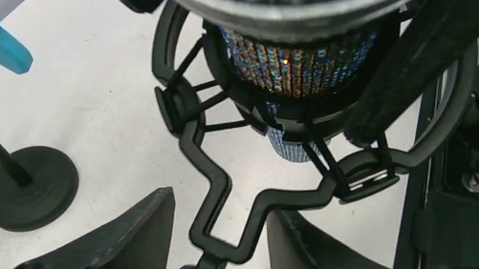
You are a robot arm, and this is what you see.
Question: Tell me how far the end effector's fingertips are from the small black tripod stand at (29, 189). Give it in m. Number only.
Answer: 0.387

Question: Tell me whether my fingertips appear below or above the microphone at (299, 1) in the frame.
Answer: Below.

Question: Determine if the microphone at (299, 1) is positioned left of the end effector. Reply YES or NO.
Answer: NO.

